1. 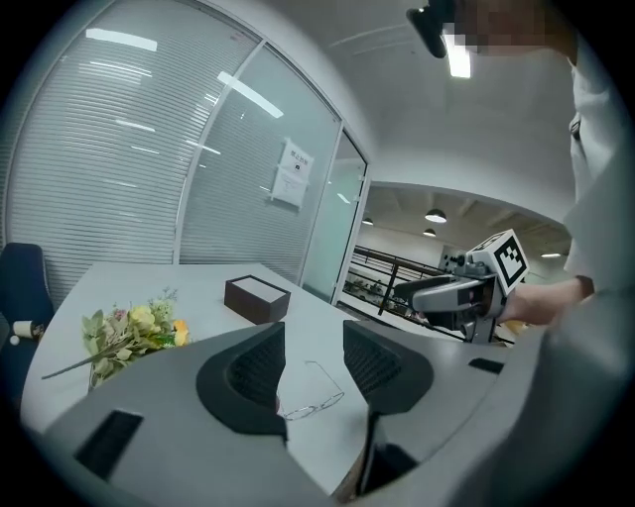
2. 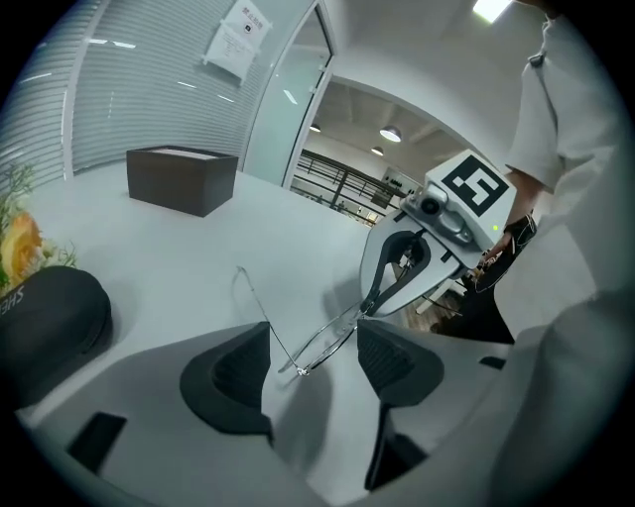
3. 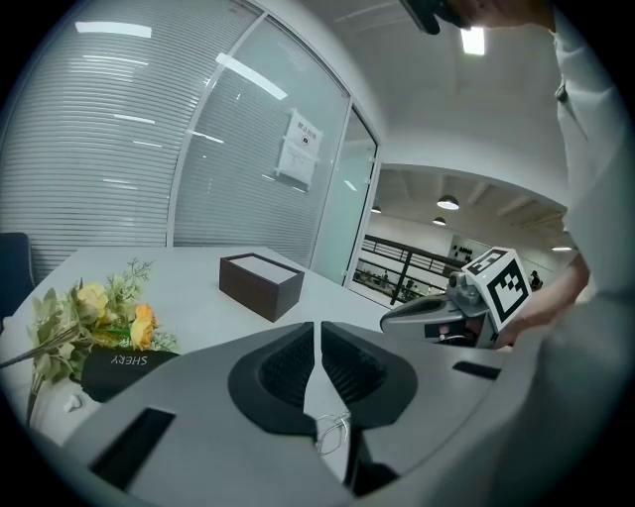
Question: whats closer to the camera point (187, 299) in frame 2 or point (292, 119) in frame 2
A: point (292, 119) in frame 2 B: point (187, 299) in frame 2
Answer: B

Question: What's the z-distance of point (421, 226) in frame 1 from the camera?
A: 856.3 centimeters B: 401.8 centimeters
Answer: B

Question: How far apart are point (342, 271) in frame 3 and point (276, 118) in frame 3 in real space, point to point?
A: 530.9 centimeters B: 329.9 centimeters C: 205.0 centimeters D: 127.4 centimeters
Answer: C

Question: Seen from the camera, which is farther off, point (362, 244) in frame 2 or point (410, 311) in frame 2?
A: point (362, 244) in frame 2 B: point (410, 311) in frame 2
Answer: B

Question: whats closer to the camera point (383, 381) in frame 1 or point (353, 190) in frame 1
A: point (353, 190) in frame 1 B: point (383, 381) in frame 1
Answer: B

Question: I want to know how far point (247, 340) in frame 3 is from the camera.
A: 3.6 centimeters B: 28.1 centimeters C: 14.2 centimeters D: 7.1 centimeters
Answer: D

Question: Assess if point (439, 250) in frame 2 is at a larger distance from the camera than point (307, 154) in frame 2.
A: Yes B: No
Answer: B

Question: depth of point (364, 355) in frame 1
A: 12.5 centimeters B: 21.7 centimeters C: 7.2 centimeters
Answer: C

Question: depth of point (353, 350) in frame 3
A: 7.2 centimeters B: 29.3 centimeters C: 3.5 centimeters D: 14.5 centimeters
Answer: A

